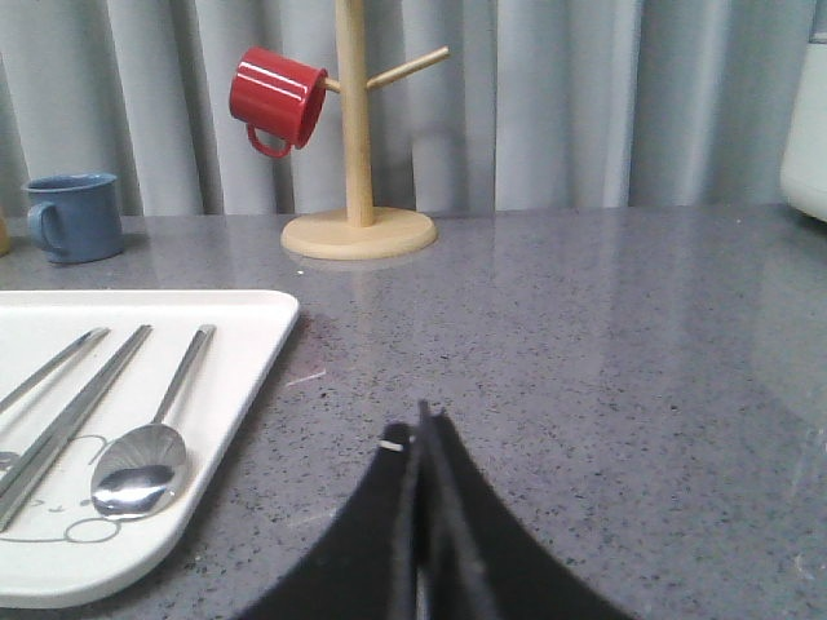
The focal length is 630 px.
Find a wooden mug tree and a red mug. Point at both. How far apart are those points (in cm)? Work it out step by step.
Wooden mug tree: pixel (359, 231), depth ≈ 59.3 cm
Red mug: pixel (277, 93), depth ≈ 54.5 cm
Gap in the image plane ≈ 13.1 cm
Depth gap = 59.3 − 54.5 = 4.8 cm
Straight-line distance = √(gap in the image plane² + depth gap²) = √(13.1² + 4.8²) = 14.0 cm
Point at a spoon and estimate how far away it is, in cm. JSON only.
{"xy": [138, 477], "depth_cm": 26.5}
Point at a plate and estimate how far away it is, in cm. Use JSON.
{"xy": [67, 556], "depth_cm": 23.4}
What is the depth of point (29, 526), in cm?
25.0
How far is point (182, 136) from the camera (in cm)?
67.7
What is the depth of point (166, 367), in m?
0.371
